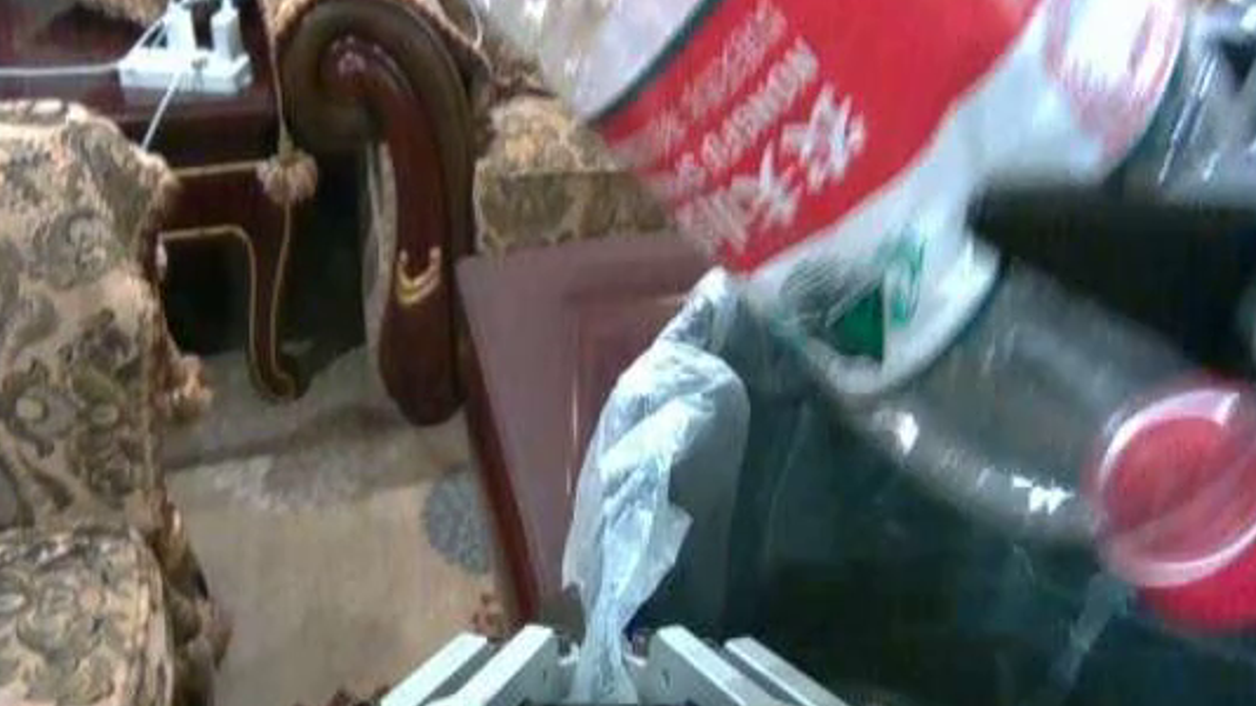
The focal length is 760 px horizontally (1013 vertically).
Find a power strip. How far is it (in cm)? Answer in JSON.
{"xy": [170, 60], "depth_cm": 129.5}
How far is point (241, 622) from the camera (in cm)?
121.2
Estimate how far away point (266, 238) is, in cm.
138.5
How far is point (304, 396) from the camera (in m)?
1.57
